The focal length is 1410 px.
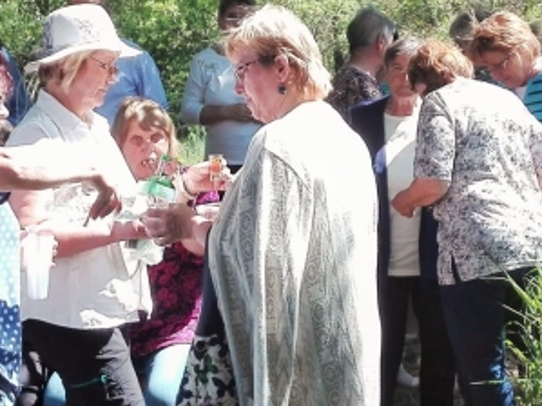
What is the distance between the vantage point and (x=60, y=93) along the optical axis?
4.49 metres

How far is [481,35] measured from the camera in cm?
593

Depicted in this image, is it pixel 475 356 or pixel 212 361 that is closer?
pixel 212 361

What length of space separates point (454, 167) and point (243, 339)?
2027 millimetres

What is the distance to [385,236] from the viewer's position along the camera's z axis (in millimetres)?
6452

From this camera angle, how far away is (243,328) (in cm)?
372

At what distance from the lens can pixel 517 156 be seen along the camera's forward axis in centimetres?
553

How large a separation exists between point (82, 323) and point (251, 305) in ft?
3.01

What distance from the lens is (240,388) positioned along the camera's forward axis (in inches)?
147

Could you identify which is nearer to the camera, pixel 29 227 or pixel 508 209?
pixel 29 227

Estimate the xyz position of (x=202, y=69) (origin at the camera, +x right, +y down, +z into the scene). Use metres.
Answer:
(-0.38, -0.72, 7.72)

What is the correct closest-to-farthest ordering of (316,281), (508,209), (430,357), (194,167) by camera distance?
(316,281), (194,167), (508,209), (430,357)

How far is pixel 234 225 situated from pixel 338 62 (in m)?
17.0

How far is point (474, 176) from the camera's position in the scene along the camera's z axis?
5489 mm

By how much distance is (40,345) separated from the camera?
14.8 ft

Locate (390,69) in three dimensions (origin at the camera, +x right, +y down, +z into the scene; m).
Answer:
(0.54, -0.60, 6.50)

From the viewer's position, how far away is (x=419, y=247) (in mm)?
6350

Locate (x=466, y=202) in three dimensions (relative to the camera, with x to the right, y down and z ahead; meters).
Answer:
(0.75, 0.00, 5.49)

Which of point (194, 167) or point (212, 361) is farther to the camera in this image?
point (194, 167)

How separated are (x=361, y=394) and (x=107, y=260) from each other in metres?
1.08

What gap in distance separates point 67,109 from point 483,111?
5.79ft

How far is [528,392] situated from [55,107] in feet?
7.35

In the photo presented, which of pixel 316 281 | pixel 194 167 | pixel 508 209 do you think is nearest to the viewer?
pixel 316 281
